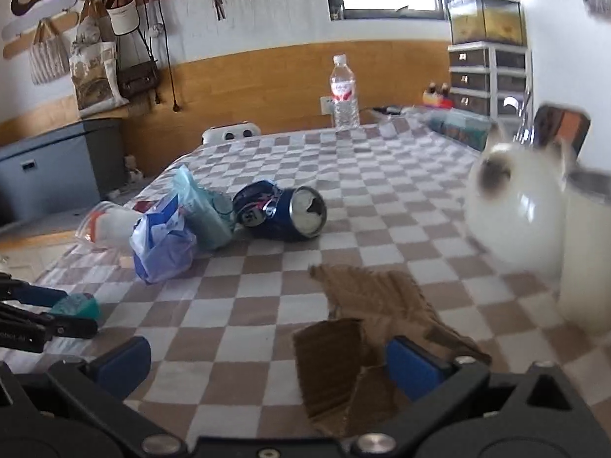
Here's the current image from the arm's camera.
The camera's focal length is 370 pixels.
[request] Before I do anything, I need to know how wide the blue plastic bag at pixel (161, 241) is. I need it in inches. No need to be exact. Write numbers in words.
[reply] two inches
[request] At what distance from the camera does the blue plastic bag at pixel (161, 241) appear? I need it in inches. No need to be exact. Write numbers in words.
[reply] twelve inches
